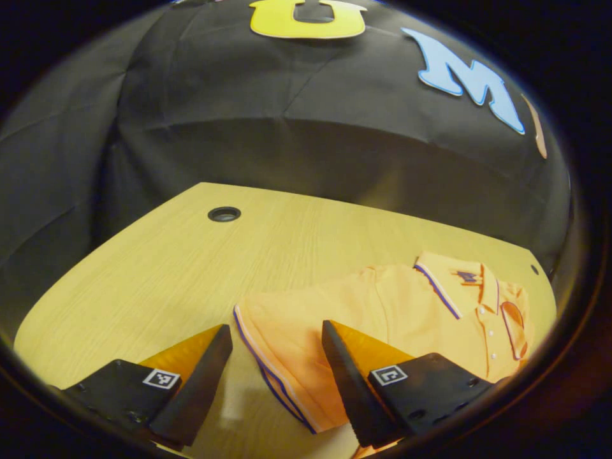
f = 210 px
distance from camera to the spot at [266, 86], in centimeters?
34.6

distance from camera to the spot at [296, 295], in centimeters?
19.0

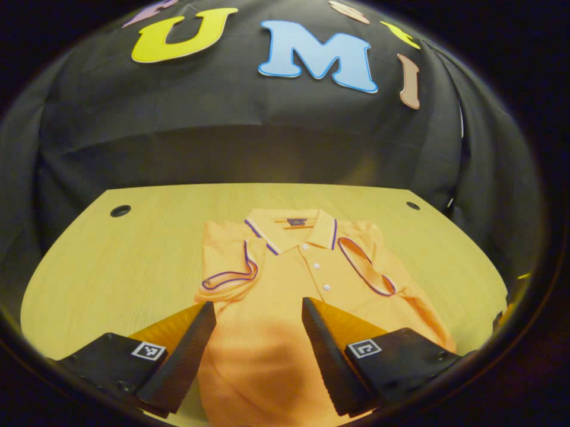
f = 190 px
distance from camera to the spot at [415, 242], in centimeters?
35.4

distance from camera to the spot at [222, 280], in centimeters?
18.3

